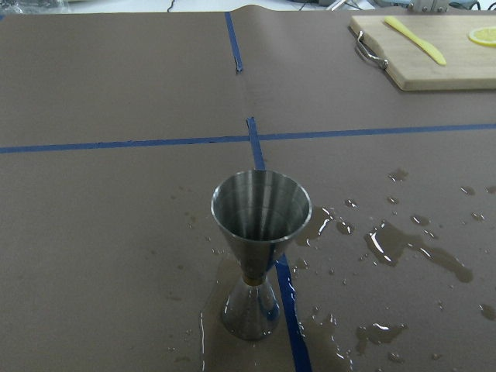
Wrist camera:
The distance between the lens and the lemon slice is 57 cm.
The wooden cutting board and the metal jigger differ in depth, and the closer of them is the metal jigger.
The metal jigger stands 11 cm high.
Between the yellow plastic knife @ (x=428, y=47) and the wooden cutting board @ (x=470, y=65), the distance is 6 cm.
